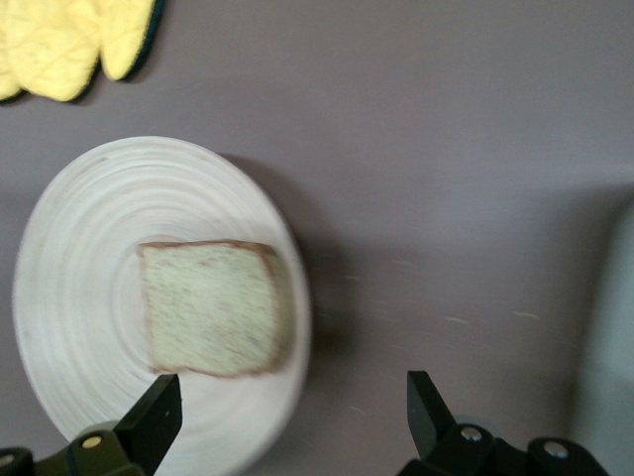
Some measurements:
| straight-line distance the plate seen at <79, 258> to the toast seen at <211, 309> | 161 millimeters |
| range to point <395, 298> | 301 millimeters |
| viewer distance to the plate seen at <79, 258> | 376 millimeters |
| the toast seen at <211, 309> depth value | 322 millimeters |
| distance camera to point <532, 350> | 272 millimeters |
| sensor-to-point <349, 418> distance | 315 millimeters |
